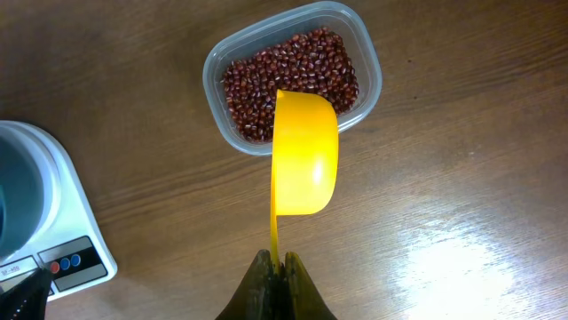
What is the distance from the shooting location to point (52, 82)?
355 mm

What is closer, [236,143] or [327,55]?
[236,143]

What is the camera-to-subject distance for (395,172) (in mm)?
343

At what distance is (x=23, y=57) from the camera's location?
35.5 cm

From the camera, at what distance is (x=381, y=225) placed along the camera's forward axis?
347 mm

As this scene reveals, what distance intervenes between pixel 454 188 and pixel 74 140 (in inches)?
18.46

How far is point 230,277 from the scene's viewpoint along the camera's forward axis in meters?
0.358

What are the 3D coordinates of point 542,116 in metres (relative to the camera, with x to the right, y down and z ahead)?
(0.305, -0.050, 0.333)

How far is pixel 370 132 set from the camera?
34.2 cm

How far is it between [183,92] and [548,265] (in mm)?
486

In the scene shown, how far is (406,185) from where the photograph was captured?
34.3 centimetres

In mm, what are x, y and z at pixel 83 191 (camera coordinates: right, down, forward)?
(-242, 39, 349)

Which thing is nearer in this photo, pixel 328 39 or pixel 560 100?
pixel 328 39

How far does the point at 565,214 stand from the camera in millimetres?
338

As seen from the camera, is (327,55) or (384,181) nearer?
(327,55)

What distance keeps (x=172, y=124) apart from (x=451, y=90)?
13.18 inches

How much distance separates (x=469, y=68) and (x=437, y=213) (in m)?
0.175

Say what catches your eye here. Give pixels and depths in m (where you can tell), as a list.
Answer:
- clear tub [217,66]
- red-brown beans [293,76]: 0.297 m
- yellow scoop [304,152]: 0.126 m
